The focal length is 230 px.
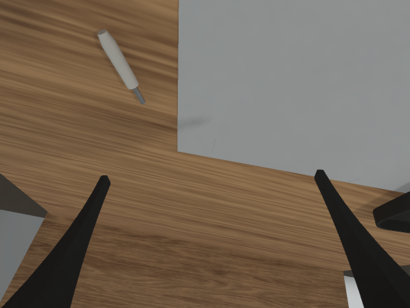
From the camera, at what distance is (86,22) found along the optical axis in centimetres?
13.4

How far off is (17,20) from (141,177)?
0.673 feet

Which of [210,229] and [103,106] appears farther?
[210,229]

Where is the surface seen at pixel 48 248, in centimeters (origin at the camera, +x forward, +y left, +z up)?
(55.2, 37.5, -22.6)

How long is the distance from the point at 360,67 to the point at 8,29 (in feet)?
0.715

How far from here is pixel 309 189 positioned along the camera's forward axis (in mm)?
271

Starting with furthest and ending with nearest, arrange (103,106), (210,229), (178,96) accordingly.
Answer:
(210,229)
(103,106)
(178,96)

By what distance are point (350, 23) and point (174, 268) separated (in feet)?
2.030

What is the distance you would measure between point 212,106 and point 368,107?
0.354 ft

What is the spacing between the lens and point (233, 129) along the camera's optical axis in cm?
19.5

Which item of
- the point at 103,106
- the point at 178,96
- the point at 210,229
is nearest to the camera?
the point at 178,96

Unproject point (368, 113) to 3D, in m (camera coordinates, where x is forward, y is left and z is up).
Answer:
(0.158, -0.115, 0.029)

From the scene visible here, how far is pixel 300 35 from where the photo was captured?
0.121 metres

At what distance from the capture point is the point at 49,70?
171mm

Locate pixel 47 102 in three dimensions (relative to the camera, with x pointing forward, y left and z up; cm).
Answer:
(20.3, 13.8, 4.6)

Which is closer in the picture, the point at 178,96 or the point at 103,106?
the point at 178,96

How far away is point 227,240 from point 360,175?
398mm

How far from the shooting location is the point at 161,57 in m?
0.147

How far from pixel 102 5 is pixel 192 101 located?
0.079 meters

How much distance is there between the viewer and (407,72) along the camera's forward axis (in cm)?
12.8

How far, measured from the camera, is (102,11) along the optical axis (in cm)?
12.7

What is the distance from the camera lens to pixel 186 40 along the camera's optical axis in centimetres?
13.3
